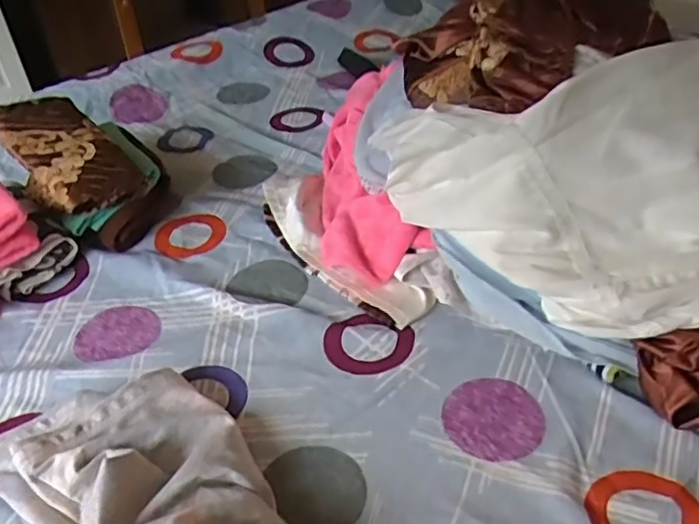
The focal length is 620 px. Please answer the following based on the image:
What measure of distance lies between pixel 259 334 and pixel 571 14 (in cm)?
47.0

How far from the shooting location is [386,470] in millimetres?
560

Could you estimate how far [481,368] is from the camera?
2.124 feet

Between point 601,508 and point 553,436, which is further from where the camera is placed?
point 553,436

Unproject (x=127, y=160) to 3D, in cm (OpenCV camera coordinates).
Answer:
(-27.7, -12.6, 76.2)

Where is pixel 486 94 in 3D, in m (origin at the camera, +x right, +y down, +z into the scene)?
(0.146, -0.180, 0.676)

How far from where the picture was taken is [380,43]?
1.23 m

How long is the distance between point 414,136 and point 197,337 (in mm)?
319

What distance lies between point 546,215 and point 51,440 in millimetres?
513

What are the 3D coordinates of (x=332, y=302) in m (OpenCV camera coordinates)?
(-0.020, 0.047, 0.718)

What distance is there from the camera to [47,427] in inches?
22.53

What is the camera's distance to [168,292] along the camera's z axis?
732mm

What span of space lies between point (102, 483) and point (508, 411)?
14.55 inches

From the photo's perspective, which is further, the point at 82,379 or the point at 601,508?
the point at 82,379

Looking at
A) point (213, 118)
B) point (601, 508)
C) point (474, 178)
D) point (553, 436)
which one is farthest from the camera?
point (213, 118)

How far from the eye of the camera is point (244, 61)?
1.11m

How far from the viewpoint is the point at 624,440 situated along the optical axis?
0.58 metres

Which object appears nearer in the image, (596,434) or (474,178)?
(596,434)

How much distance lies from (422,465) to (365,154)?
377 millimetres

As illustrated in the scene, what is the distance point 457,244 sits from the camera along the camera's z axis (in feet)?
2.21

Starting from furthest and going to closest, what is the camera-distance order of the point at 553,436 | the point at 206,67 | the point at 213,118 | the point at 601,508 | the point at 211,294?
1. the point at 206,67
2. the point at 213,118
3. the point at 211,294
4. the point at 553,436
5. the point at 601,508

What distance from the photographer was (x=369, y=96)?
2.662 ft

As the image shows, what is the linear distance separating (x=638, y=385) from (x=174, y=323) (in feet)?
1.61
